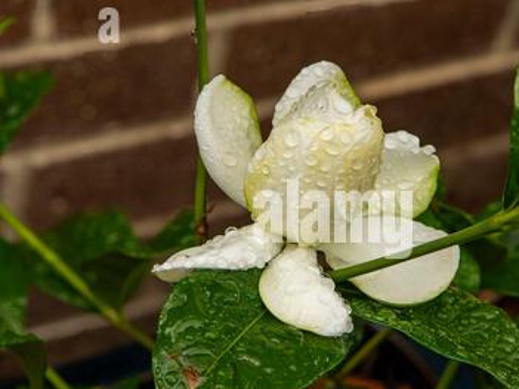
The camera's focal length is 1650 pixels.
Query: how far pixel (234, 145) from the white petal at (401, 274)
Round it. Say it as you would aloud.
Result: five centimetres
Query: The green leaf at (231, 352) closer than 70 centimetres to the lens? (yes/no)
Result: yes
Query: Depth reading at the plant stem at (441, 243)? Round it. Say it as you would aloud.
Result: thirty-eight centimetres
Query: Find the distance between the white petal at (401, 274) and the camera. Round it. Say it as you would aloud.
Result: forty centimetres
Query: Out of the gardenia flower at (312, 204) and pixel (27, 269), which one is the farther away?
Result: pixel (27, 269)
Query: Which of pixel (111, 258) or pixel (175, 333) is the shorter distance from the camera?
Result: pixel (175, 333)
Query: In the actual world, the green leaf at (231, 352) is how far from the gardenia flower at (312, 204)? Round it. Say it as you would aloud.
Result: four centimetres
Query: How far into the scene is pixel (234, 145), counting from the camera? Round it. Say it as you would aloud.
Result: forty-one centimetres
